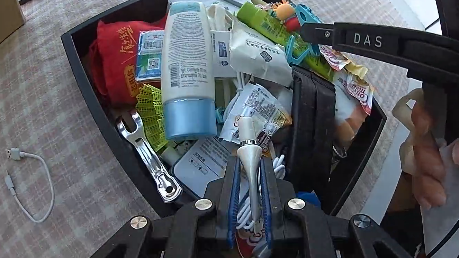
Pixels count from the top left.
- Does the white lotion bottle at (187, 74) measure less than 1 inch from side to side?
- no
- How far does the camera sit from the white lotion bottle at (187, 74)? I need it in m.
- 0.161 meters
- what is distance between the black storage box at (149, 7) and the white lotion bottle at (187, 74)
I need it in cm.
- 14.4 centimeters
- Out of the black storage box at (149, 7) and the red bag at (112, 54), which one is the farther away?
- the black storage box
